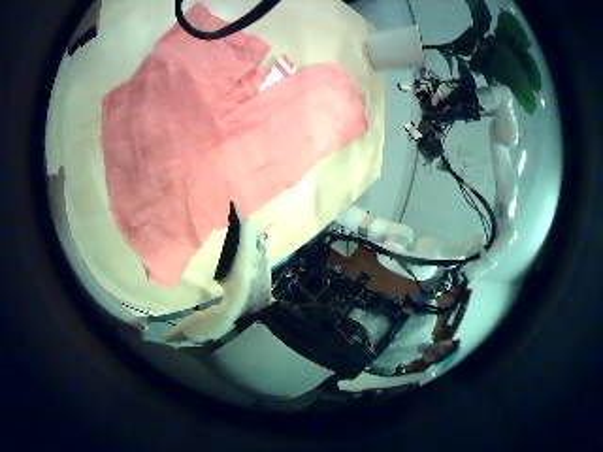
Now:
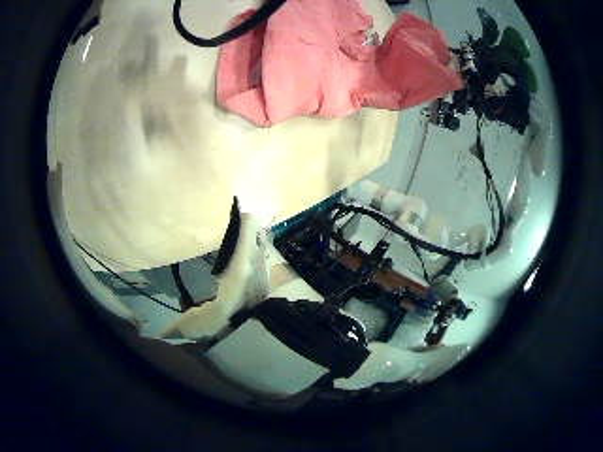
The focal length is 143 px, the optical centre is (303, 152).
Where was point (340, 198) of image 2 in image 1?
[329, 228]
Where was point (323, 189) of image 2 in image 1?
[301, 236]
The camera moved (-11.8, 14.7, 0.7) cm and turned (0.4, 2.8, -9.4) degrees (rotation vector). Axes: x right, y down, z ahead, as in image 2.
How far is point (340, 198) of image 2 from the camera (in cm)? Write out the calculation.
Match in image 1: (329, 228)
Lens distortion: too large to triangulate
Estimated depth ≈ 56.3 cm
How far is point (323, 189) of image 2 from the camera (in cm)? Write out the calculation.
Match in image 1: (301, 236)
Lens distortion: too large to triangulate
Estimated depth ≈ 37.1 cm
